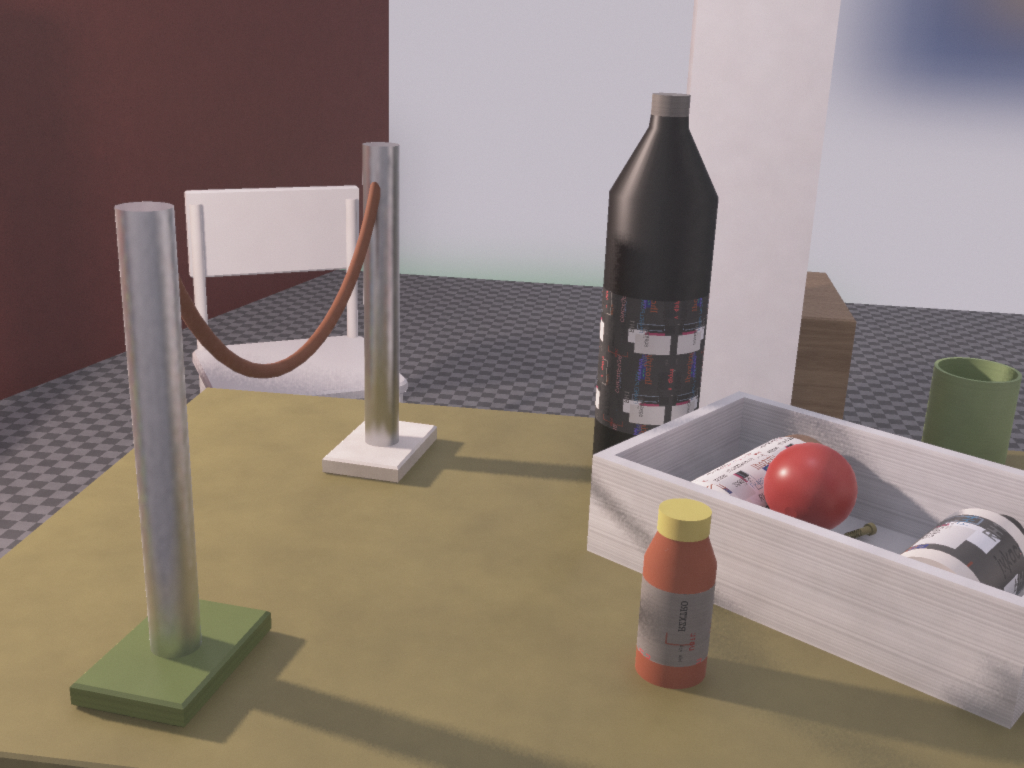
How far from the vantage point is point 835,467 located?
728 millimetres

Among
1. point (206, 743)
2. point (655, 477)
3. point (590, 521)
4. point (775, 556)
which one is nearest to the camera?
point (206, 743)

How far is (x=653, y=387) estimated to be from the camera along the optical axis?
901mm

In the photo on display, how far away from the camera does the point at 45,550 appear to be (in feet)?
2.54

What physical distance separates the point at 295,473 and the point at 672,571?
1.313 ft

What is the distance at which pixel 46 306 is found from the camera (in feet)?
12.40

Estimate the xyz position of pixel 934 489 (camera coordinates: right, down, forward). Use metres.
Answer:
(0.312, 0.078, 0.817)

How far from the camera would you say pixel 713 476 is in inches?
30.39

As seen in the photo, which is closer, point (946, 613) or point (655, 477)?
point (946, 613)

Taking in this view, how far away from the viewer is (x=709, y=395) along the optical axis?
2.29 m

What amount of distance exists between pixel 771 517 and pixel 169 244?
0.39 meters

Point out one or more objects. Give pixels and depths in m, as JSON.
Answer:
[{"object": "bolt", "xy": [862, 531], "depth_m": 0.829}]

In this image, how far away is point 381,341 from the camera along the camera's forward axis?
0.91m

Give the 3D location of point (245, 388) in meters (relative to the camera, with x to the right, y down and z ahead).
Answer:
(-0.597, 0.010, 2.478)

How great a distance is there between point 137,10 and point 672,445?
372.5cm

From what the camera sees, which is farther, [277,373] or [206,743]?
[277,373]

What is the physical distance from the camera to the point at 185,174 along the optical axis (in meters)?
4.36

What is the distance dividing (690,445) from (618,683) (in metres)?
0.26
